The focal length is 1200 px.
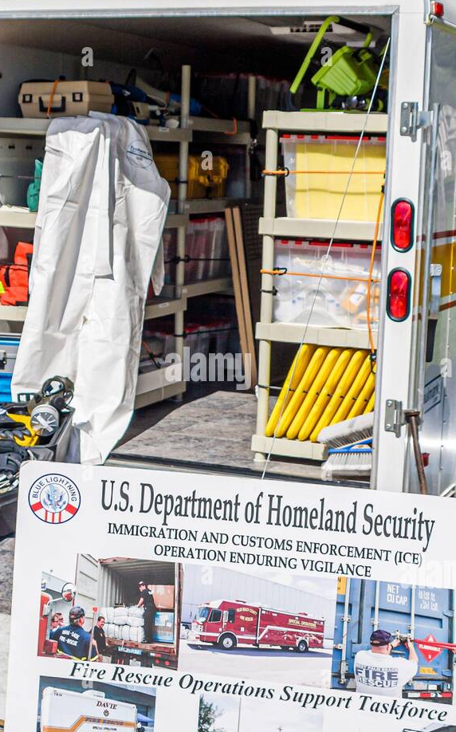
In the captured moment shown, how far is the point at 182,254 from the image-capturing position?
846cm

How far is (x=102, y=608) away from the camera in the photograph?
11.0 ft

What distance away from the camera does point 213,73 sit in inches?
385

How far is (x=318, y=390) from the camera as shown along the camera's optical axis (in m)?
6.50

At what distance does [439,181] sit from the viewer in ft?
17.8

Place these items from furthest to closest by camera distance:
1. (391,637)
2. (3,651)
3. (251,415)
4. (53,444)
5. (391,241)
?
(251,415) → (53,444) → (391,241) → (3,651) → (391,637)

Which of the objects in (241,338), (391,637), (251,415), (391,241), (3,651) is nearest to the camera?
(391,637)

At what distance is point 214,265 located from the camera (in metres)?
9.37

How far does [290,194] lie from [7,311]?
6.21ft

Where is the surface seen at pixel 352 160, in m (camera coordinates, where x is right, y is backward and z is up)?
(0.66, -6.37, 1.08)

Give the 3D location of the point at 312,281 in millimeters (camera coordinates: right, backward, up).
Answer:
(463, -6551, 462)

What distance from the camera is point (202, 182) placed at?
8.97 meters

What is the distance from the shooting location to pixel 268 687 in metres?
3.21

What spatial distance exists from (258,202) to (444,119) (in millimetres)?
4635

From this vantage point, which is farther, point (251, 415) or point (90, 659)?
point (251, 415)

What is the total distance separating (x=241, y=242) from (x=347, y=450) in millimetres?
3543

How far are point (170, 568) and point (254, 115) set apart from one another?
6.88m

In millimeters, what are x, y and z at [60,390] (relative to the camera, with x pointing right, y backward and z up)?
(-961, -6832, -139)

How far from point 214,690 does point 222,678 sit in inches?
1.6

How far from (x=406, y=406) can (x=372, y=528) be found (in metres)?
2.10

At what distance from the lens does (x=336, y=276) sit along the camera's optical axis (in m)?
6.45

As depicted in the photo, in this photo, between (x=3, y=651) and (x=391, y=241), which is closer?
(x=3, y=651)

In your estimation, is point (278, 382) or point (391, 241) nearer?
point (391, 241)
